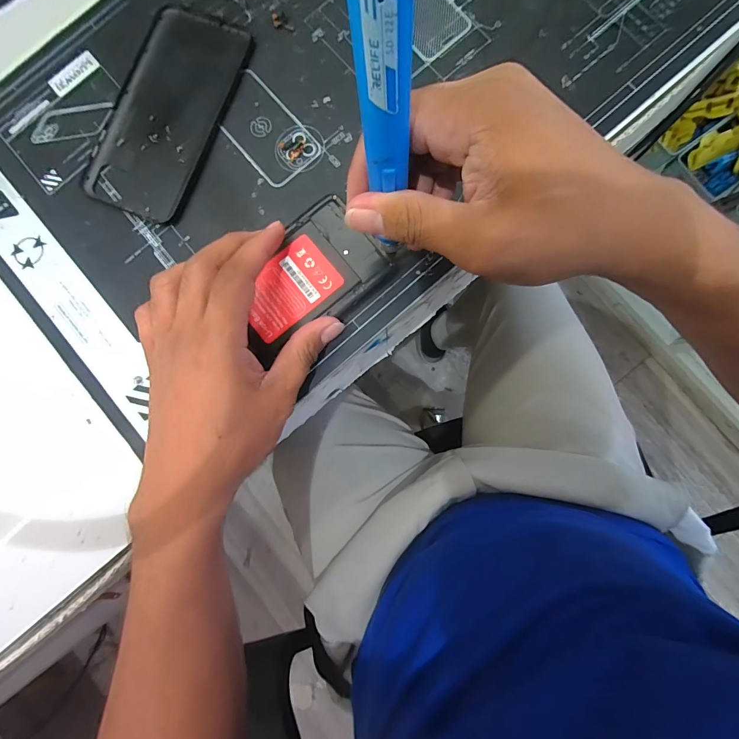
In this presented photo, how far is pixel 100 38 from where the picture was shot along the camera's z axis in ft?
0.97

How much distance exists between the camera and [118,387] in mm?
270

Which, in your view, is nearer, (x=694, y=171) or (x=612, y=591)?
(x=612, y=591)

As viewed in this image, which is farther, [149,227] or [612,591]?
[149,227]

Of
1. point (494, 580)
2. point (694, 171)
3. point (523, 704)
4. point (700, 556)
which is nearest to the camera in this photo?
point (523, 704)

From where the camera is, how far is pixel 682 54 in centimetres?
25.8

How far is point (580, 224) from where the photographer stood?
5.81 inches

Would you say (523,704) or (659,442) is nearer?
(523,704)

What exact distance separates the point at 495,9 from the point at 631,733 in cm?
43.3

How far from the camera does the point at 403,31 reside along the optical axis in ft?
0.35

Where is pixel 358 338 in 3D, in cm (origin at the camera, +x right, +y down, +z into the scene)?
(-0.7, -2.1, 26.2)

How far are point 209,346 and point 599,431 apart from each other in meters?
0.40

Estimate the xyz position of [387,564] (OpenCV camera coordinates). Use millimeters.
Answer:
(18, 190, 371)

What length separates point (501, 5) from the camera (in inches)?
10.78

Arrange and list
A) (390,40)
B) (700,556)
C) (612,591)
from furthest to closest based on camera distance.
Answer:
(700,556), (612,591), (390,40)

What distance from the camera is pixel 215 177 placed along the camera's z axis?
28.1 cm

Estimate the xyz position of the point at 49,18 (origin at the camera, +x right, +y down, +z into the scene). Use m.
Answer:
(-0.253, -0.279, 0.306)

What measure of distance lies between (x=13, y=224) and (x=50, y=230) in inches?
1.01

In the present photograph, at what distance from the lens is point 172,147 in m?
0.28

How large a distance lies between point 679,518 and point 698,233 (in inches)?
12.38

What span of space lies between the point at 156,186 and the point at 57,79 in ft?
0.41

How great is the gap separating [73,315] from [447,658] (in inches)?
13.33

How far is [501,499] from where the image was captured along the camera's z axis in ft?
1.21
